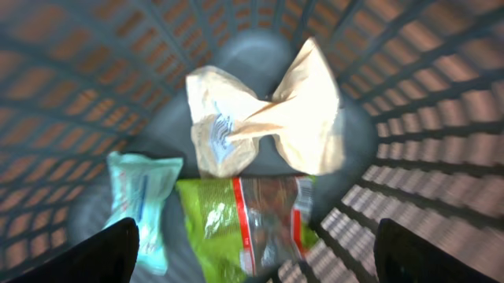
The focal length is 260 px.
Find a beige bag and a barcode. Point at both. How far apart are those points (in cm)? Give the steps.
Beige bag: pixel (294, 118), depth ~ 26.5 cm
Barcode: pixel (303, 203), depth ~ 28.6 cm
Offset in the image plane ~ 9.4 cm
Depth offset = 28.6 - 26.5 = 2.1 cm
Distance = sqrt(offset in the image plane**2 + depth offset**2) = sqrt(9.4**2 + 2.1**2) = 9.6 cm
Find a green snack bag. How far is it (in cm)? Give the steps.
Pixel: (247, 212)
Edge pixels: (187, 231), (306, 227)
Apparent span = sqrt((306 - 187)**2 + (231 - 227)**2) = 119 px
True span ~ 13.2 cm
Depth = focal length * true span / apparent span = 260 * 13.2 / 119 = 28.8 cm
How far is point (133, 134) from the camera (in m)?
0.29
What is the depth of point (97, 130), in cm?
23.4
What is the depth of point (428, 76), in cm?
19.2
